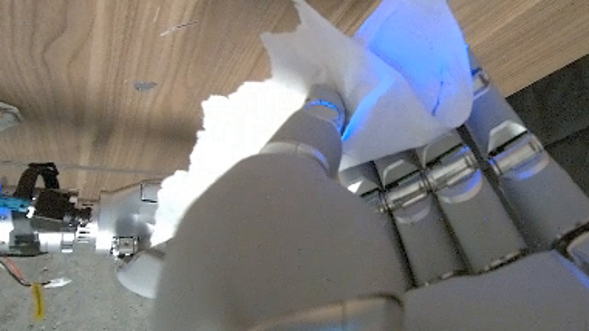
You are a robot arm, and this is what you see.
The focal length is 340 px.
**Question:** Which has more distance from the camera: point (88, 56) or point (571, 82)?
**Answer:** Point (571, 82).

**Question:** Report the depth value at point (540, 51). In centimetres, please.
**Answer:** 39.6 centimeters.

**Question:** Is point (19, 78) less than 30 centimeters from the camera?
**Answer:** No.

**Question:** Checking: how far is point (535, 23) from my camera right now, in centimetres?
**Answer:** 35.2 centimeters.

